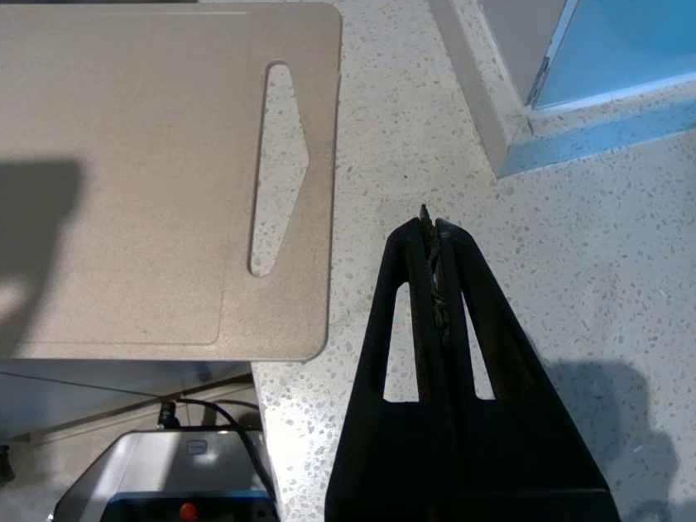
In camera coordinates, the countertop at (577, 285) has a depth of 31 centimeters.
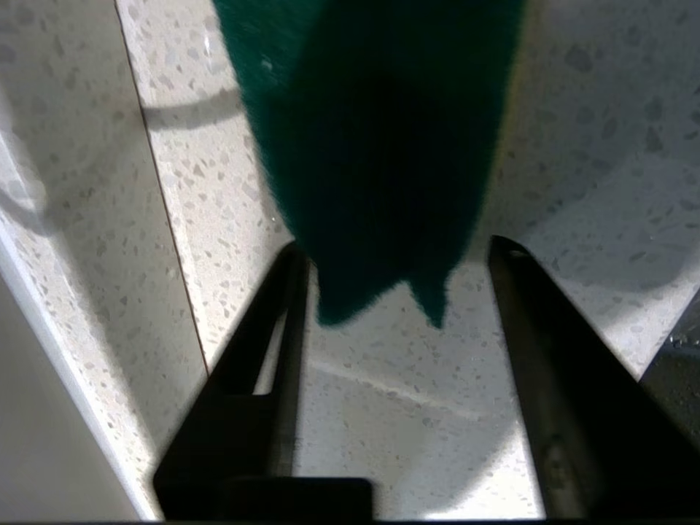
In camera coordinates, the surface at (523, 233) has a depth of 13 centimeters.
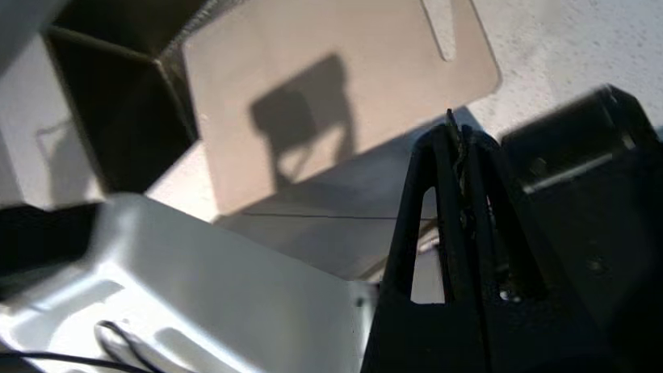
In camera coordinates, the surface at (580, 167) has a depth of 26 centimeters.
